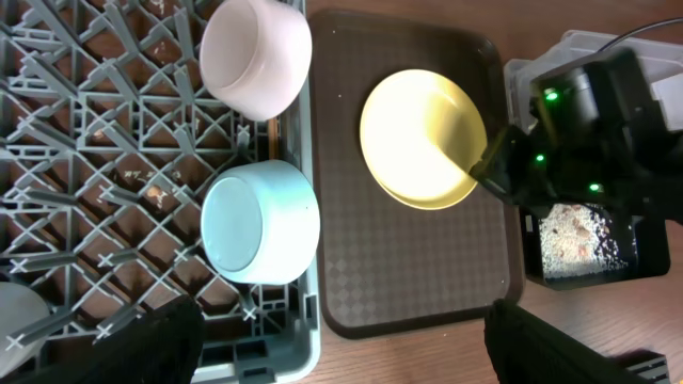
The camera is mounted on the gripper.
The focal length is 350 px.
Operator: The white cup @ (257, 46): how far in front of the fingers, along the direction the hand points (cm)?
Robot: About 24.4 centimetres
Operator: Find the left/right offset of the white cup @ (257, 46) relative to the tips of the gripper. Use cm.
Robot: Left 7.3 centimetres
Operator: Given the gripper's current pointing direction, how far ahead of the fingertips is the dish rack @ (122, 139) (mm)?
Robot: About 224 millimetres
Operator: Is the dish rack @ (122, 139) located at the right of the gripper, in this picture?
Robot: No
